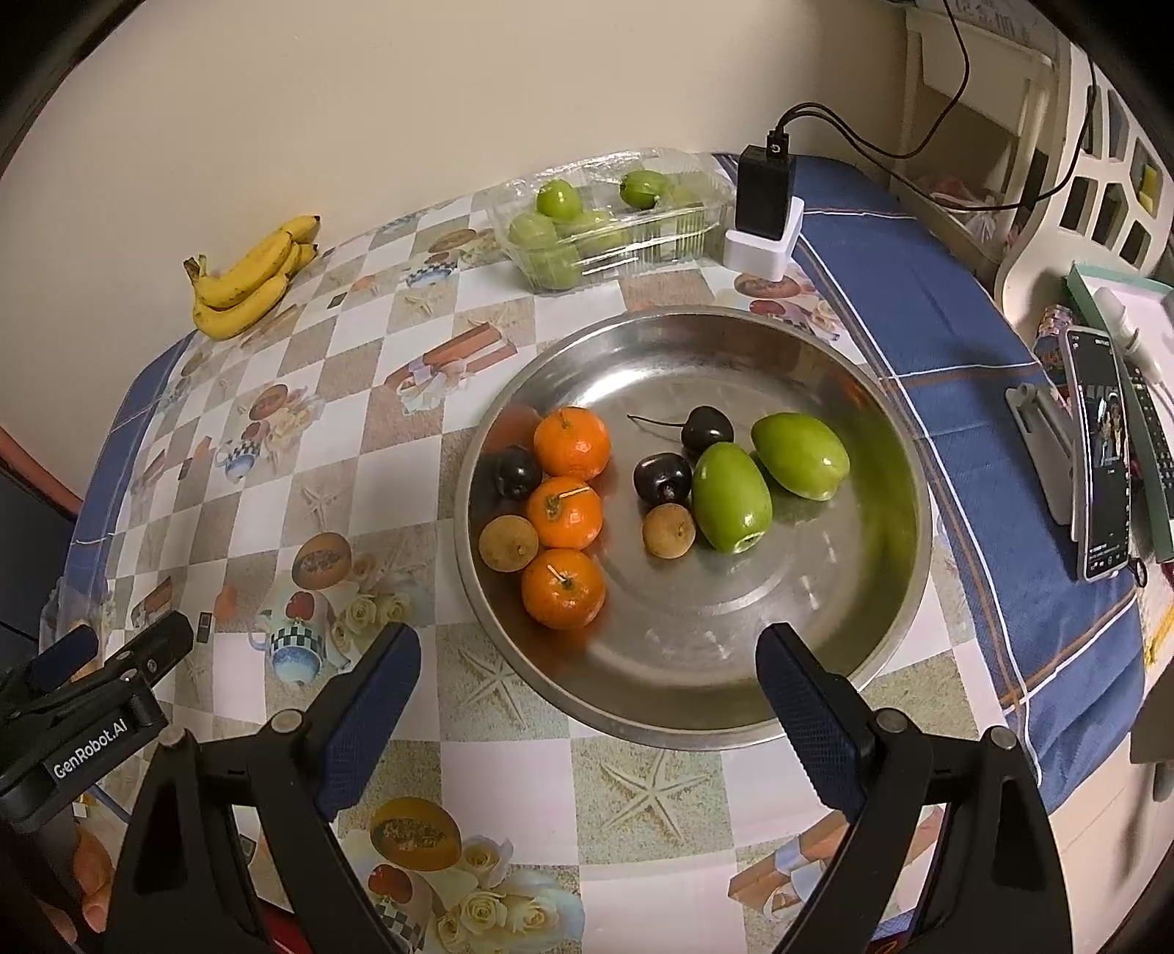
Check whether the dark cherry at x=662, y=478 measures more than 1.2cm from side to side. Yes
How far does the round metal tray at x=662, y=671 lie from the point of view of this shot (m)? Approximately 0.197m.
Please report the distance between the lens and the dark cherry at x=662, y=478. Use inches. Looks like 8.5in.
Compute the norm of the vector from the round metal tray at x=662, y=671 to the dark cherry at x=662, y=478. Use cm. It comes to 9.1cm.
